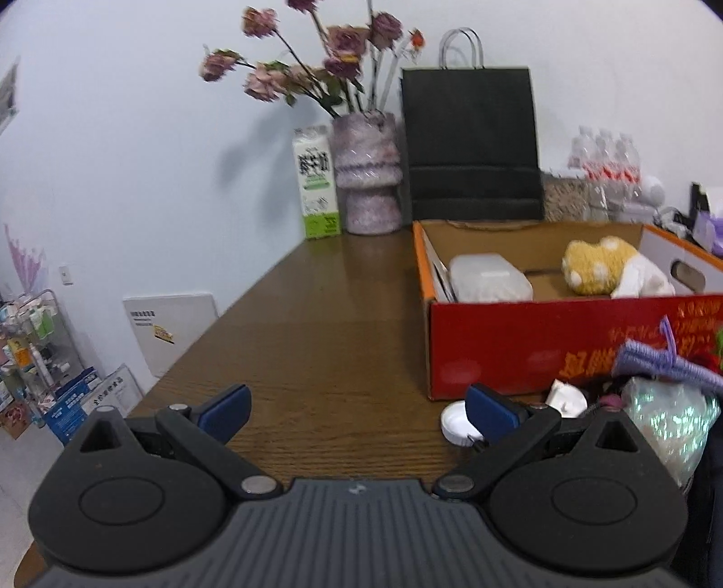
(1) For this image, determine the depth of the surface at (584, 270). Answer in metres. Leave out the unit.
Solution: 0.295
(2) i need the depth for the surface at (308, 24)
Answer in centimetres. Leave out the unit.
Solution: 57.8
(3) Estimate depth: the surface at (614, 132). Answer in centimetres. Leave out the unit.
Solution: 55.4
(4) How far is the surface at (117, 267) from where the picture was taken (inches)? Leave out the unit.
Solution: 37.3
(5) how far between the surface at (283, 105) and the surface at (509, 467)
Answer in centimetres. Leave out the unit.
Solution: 81.5
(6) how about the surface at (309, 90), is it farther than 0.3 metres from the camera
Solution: Yes.
